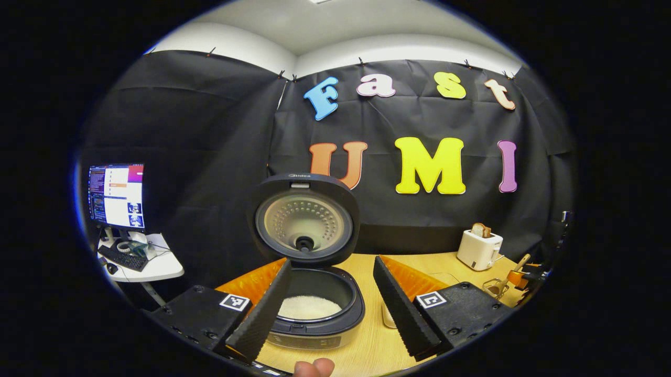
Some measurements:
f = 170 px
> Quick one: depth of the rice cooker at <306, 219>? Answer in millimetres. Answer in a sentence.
The image puts the rice cooker at <306, 219> at a depth of 301 mm.
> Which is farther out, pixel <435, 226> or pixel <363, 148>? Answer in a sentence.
In this photo, of pixel <435, 226> and pixel <363, 148>, the more distant one is pixel <363, 148>.
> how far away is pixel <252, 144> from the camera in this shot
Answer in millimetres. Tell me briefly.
By my estimate, pixel <252, 144> is 835 mm from the camera.
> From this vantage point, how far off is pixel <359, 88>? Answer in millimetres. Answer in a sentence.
Relative to the camera, pixel <359, 88> sits at a depth of 771 mm.
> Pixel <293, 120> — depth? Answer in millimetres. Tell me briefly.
Pixel <293, 120> sits 919 mm from the camera.
